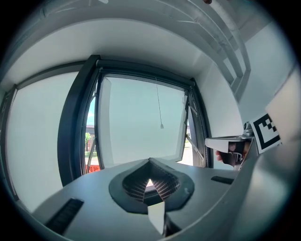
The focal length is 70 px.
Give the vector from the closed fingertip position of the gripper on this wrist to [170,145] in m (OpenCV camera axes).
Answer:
(0.184, 0.206, 0.569)

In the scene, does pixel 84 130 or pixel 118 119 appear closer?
pixel 84 130

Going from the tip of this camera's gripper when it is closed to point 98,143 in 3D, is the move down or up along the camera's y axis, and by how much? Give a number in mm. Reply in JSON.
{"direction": "down", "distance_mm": 121}

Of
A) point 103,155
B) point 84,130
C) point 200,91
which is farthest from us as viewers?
point 200,91

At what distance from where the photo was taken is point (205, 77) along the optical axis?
508 millimetres

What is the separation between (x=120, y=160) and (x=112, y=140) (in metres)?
0.193

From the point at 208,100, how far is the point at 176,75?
1.152 feet

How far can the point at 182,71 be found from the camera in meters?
0.575

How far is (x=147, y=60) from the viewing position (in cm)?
47.1

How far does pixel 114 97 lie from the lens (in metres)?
0.493

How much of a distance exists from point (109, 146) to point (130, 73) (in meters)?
0.567

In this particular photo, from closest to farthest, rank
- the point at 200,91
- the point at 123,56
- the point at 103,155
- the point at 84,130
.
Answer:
the point at 84,130 < the point at 123,56 < the point at 103,155 < the point at 200,91

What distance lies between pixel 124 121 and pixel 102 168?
447 millimetres

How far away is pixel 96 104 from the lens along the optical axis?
423 millimetres

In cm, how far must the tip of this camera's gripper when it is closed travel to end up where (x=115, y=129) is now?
48.8

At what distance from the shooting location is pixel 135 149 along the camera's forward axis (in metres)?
0.570

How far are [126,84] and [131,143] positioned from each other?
483 millimetres

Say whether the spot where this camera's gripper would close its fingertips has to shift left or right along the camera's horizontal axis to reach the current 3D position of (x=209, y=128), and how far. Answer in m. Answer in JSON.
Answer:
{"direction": "right", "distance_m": 0.491}

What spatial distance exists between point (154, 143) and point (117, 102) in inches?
18.45

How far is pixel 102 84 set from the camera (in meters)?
0.431

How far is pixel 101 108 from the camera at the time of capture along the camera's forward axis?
1.505 feet

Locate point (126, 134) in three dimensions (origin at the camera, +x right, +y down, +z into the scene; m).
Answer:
(-0.192, 0.118, 0.540)

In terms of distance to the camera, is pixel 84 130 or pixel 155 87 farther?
pixel 155 87

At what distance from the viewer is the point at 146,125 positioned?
590 mm

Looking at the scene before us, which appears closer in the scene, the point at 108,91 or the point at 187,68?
the point at 108,91

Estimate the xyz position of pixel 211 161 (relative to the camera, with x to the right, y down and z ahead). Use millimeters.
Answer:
(504, 342, 430)

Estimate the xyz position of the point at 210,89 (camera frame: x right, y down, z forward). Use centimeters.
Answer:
(51.7, -26.4, 48.3)
